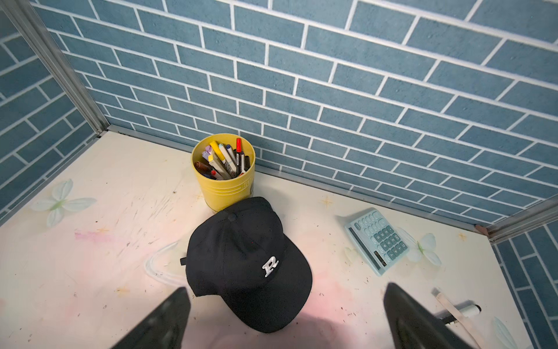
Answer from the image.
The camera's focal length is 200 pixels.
<question>Taking the top-left corner as the origin, which would have the minimum y pixel coordinate, the black cap @ [245, 263] or the yellow cup?
(1) the black cap (2) the yellow cup</question>
<answer>2</answer>
<question>If this photo were turned upside down, which would then appear higher in it: the black cap @ [245, 263] or the yellow cup?
(1) the black cap (2) the yellow cup</question>
<answer>1</answer>
